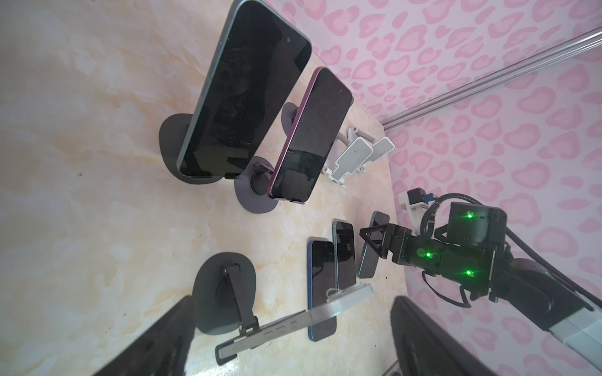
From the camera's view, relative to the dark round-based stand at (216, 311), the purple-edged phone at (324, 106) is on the right.
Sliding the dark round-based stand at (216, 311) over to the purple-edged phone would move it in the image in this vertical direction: up.
